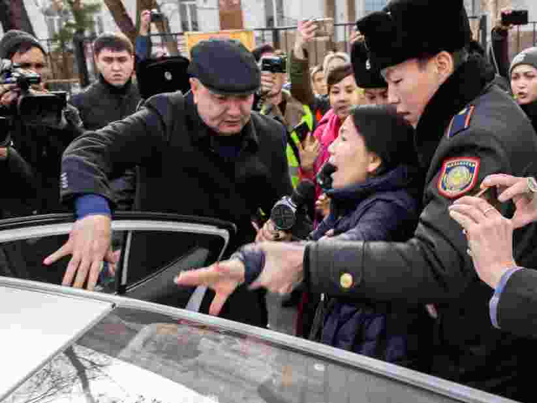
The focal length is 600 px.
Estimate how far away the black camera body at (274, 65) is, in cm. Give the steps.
Endpoints: (259, 64), (286, 64)
Physical span ≈ 20.3 cm
Apparent span = 286 - 259 = 27 px
Distance = focal length * physical span / apparent span = 600 * 20.3 / 27 = 451.1 cm
